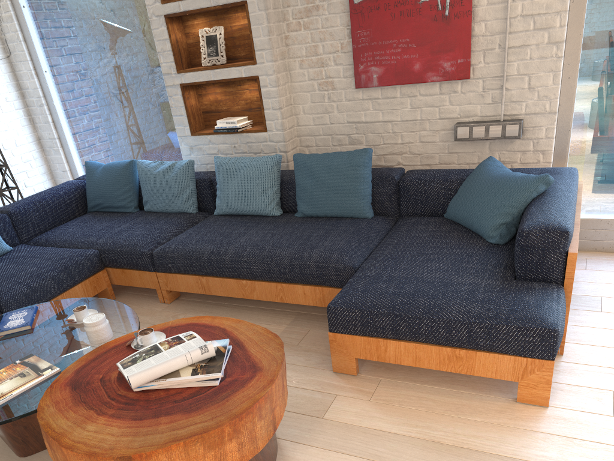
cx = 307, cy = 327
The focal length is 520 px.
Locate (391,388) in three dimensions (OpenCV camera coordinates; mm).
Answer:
(398, 286, 2470)

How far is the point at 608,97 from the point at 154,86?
3.32 meters

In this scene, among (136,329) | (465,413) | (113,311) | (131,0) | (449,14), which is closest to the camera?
(465,413)

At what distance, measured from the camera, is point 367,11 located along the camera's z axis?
3.24m

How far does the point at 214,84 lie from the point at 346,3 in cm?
117

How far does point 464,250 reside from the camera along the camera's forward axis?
2687mm

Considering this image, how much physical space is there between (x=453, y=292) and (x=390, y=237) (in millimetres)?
821

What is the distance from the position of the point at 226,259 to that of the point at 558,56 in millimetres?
2229

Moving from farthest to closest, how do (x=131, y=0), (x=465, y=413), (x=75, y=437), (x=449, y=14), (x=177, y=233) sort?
(x=131, y=0)
(x=177, y=233)
(x=449, y=14)
(x=465, y=413)
(x=75, y=437)

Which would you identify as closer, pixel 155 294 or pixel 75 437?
pixel 75 437

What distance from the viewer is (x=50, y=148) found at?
5.02 meters

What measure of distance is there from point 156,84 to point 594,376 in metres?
3.88

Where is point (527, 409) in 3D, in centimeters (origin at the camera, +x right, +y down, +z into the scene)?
(94, 35, 223)

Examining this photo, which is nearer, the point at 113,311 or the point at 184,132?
the point at 113,311

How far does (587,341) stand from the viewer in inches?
102

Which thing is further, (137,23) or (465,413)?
(137,23)

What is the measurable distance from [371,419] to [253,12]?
2.76m

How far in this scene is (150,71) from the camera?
425cm

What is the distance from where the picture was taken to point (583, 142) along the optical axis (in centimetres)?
321

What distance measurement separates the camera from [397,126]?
11.6ft

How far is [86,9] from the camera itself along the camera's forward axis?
4206 millimetres

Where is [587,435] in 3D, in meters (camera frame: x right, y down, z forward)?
(1.11, 0.42, 2.06)

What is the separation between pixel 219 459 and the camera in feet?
5.72
